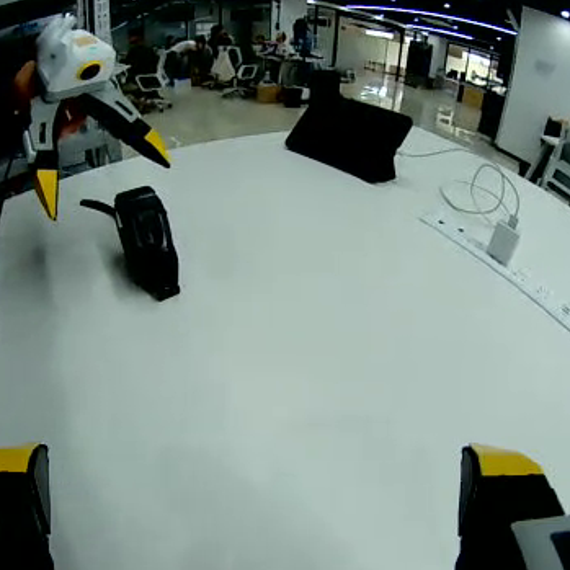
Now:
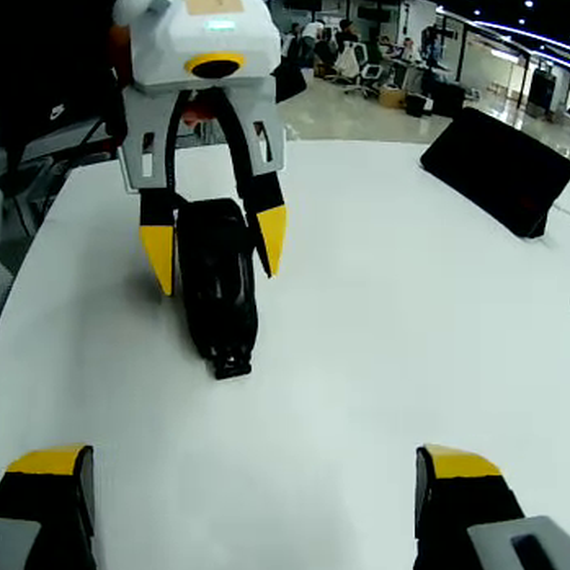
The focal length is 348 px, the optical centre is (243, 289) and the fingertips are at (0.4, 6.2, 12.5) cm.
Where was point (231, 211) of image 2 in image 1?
[147, 192]
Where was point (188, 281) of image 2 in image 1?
[131, 239]
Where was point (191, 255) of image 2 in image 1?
[130, 222]
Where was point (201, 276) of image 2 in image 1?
[138, 234]
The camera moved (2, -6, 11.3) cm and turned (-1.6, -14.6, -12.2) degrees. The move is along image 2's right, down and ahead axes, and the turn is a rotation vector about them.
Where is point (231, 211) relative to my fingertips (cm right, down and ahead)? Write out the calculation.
In image 1: (147, 192)
Lens distortion: too large to triangulate
Depth by eye ≈ 20.2 cm
Right of the camera = (x - centre x) * depth / focal length = (231 - 243) * 20.2 / 348 = -0.7 cm
Down from the camera = (y - centre y) * depth / focal length = (211 - 289) * 20.2 / 348 = -4.5 cm
From the fingertips = (right, down, depth) - fingertips = (-0.7, -4.5, 20.2) - (0.4, 6.2, 12.5) = (-1.1, -10.7, 7.7) cm
Between the fingers? no
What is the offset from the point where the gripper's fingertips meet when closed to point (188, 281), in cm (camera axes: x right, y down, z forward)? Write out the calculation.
In image 1: (131, 239)
Lens distortion: too large to triangulate
Depth by eye ≈ 19.8 cm
Right of the camera = (x - centre x) * depth / focal length = (188 - 243) * 19.8 / 348 = -3.1 cm
Down from the camera = (y - centre y) * depth / focal length = (281 - 289) * 19.8 / 348 = -0.5 cm
From the fingertips = (right, down, depth) - fingertips = (-3.1, -0.5, 19.8) - (0.4, 6.2, 12.5) = (-3.5, -6.7, 7.3) cm
Between the fingers? no
